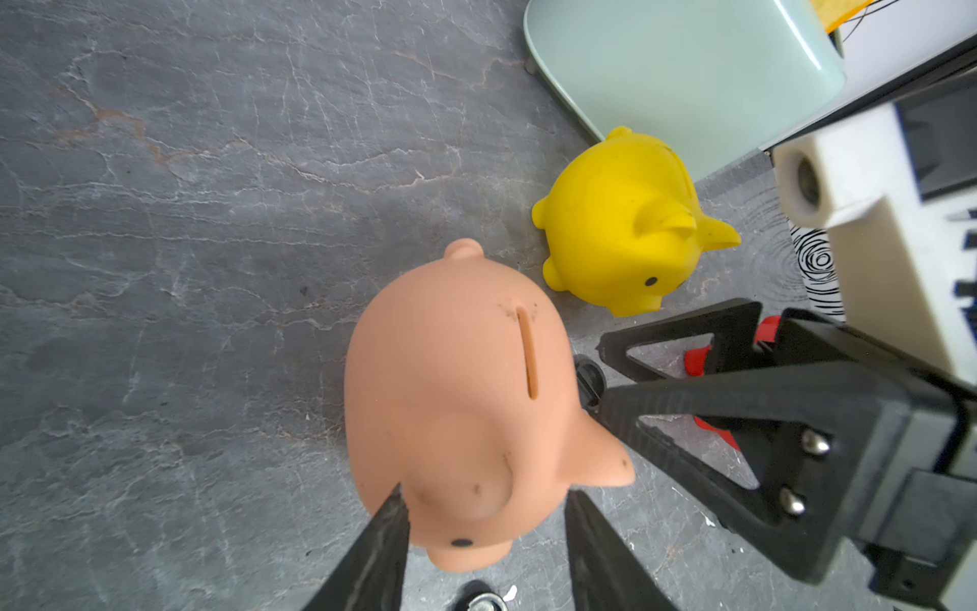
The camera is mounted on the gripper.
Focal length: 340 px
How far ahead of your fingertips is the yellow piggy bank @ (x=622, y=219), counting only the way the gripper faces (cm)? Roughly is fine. 15
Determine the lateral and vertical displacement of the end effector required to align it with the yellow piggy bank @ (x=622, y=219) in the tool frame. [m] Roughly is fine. right 0.08; up 0.04
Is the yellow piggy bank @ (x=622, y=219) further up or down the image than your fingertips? up
